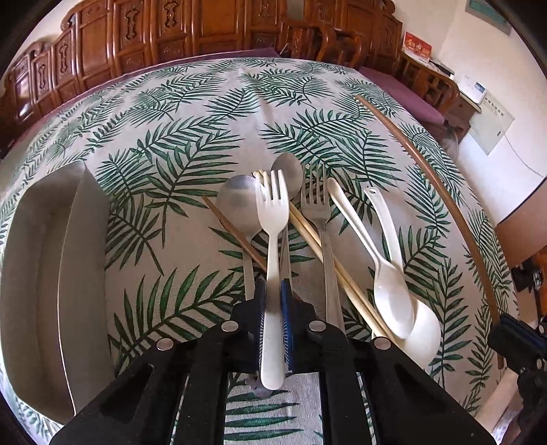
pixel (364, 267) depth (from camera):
15.9 centimetres
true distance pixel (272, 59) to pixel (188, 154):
42.0 centimetres
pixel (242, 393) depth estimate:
10.6 centimetres
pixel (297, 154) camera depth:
21.4 centimetres
